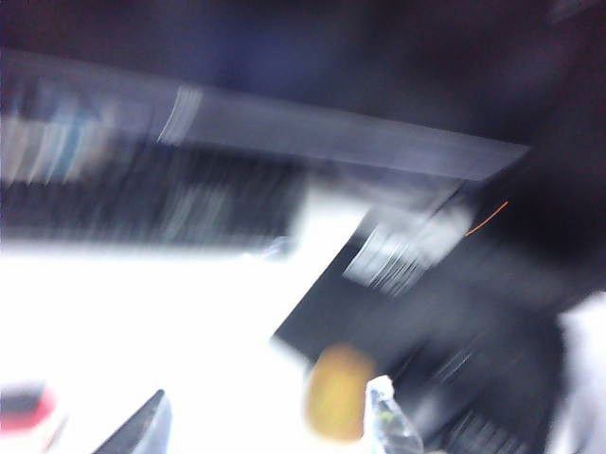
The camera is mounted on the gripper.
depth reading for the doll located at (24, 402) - 0.300 meters.
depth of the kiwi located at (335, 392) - 0.317 meters.
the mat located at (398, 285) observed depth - 0.456 meters.
